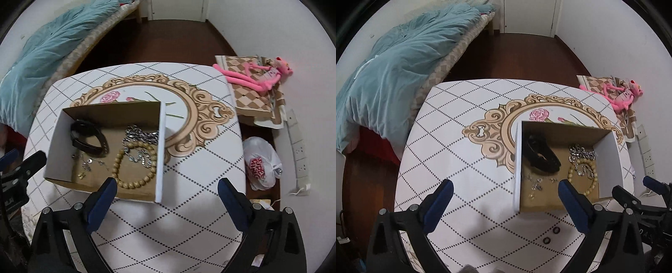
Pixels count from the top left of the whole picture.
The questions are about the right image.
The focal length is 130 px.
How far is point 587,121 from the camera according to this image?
10.42 inches

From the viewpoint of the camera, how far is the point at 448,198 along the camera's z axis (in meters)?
0.095

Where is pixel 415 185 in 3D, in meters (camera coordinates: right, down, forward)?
(-0.178, 0.084, 0.200)

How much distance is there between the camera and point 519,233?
0.561 ft

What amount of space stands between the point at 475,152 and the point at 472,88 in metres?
0.179

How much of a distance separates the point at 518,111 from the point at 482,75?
36.56 inches

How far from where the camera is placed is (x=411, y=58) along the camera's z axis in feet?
0.745

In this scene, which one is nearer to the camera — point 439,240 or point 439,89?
point 439,240

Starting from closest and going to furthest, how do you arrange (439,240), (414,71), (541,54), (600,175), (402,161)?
(439,240) → (600,175) → (402,161) → (414,71) → (541,54)

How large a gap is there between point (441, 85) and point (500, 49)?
135.8cm

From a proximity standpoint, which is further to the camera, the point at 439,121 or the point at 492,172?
the point at 439,121

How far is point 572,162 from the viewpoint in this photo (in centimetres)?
22.0

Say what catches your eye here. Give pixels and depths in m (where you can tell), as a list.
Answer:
- silver chain [581, 152]
- open cardboard box [518, 168]: 0.148 m
- wooden bead bracelet [593, 181]
- black bracelet [541, 154]
- teal duvet [394, 69]
- pink plush toy [623, 94]

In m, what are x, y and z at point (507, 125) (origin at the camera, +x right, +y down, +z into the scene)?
(0.005, -0.035, 0.257)

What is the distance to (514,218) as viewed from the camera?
184 mm

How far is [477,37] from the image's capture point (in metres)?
1.491

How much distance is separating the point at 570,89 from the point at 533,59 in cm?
113.4

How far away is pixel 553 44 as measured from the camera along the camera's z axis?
142.3cm
